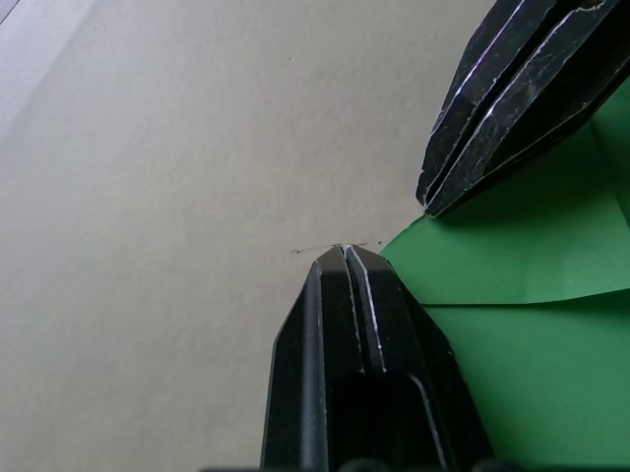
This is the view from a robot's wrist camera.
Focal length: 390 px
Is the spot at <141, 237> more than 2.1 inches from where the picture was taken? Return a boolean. true
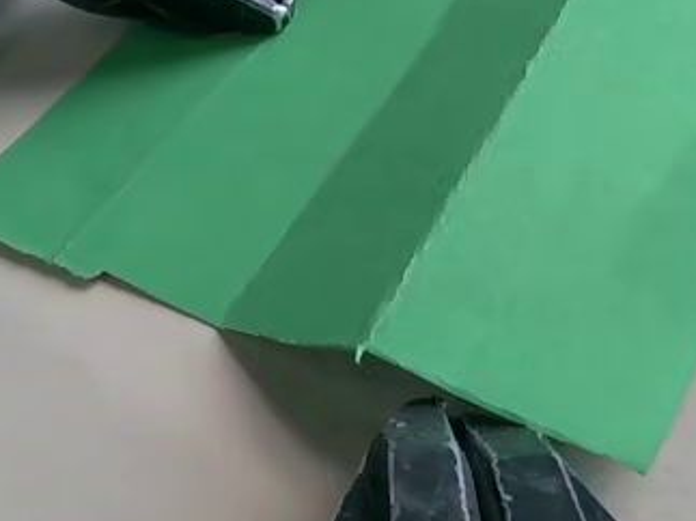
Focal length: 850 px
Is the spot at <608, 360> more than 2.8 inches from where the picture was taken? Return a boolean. true
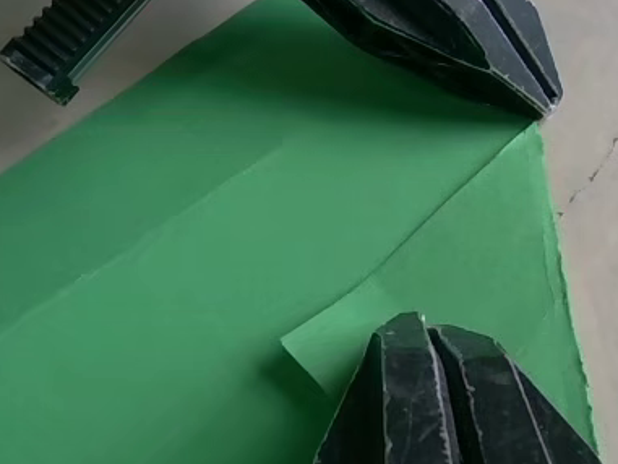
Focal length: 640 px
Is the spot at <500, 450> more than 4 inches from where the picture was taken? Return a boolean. false
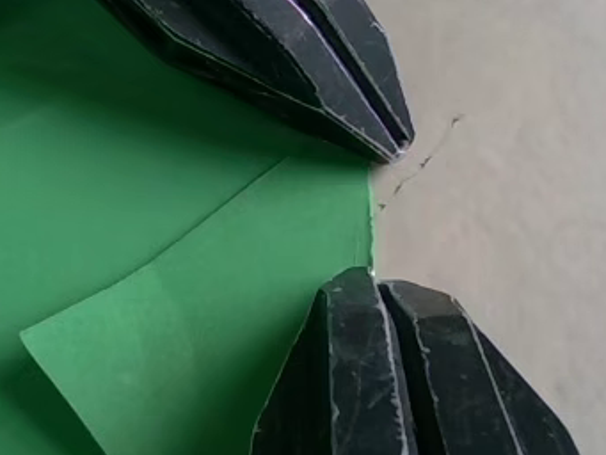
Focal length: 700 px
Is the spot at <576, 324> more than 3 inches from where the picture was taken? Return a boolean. true
